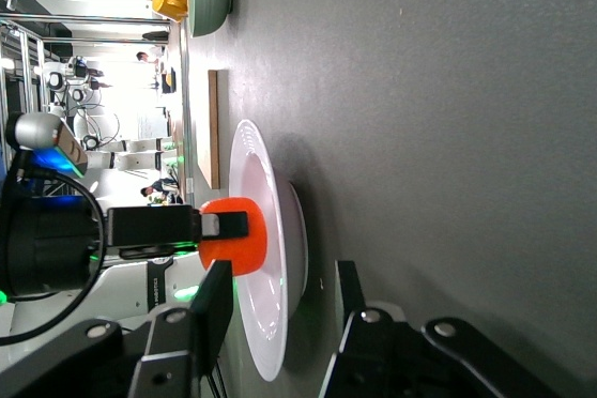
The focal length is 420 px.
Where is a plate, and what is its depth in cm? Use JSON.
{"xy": [270, 293], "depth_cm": 38.5}
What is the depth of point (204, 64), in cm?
97.9
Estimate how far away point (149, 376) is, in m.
0.09
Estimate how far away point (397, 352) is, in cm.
10.6
